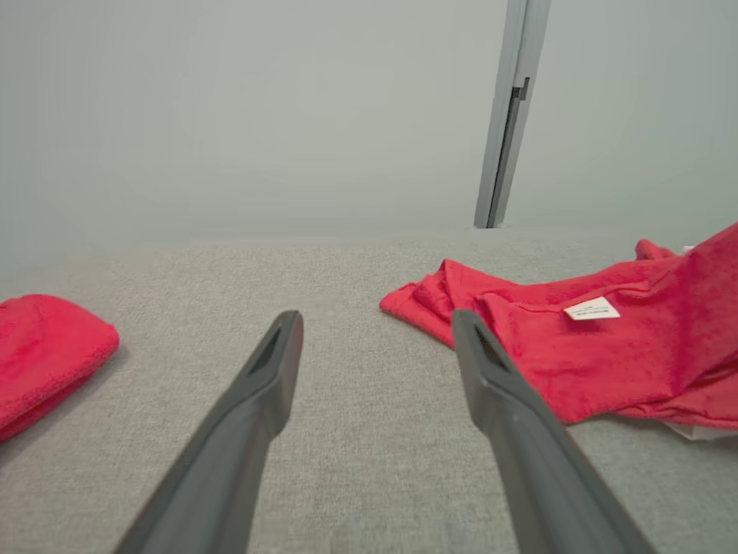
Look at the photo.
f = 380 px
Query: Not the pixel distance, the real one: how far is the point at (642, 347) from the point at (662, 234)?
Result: 306 millimeters
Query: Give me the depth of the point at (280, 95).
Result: 562 millimeters
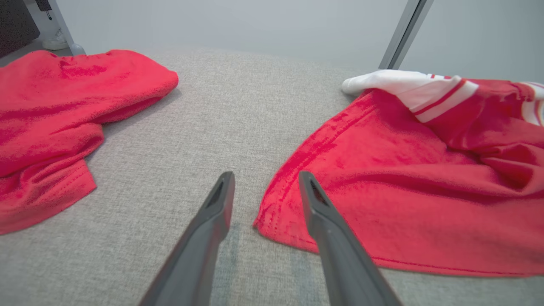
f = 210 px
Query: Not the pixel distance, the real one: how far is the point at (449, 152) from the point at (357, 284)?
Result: 186 millimeters
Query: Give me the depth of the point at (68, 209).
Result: 131 millimeters
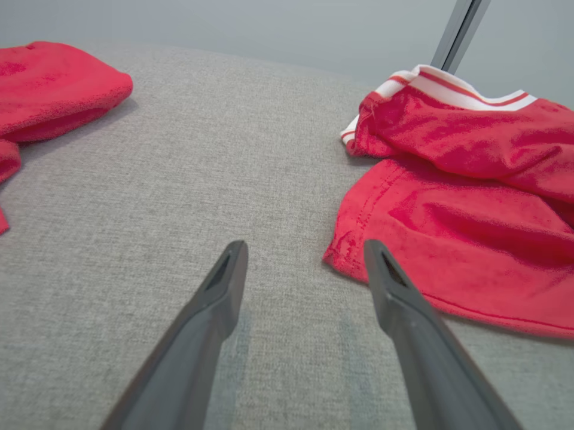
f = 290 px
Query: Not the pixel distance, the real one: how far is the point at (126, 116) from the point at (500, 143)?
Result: 258 millimeters
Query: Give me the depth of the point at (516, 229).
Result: 149 millimeters
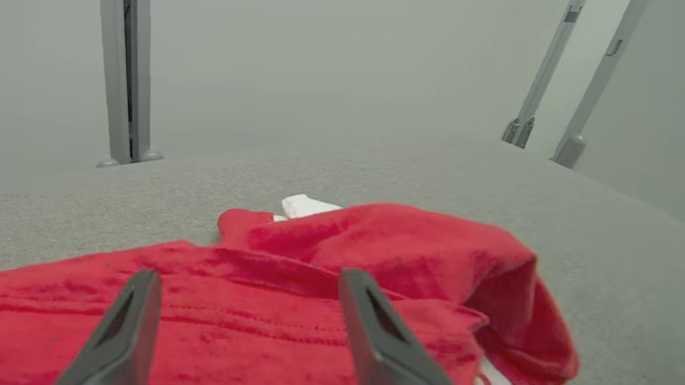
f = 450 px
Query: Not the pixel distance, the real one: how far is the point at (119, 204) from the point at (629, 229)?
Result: 442 millimeters
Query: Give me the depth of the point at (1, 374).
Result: 131 millimeters
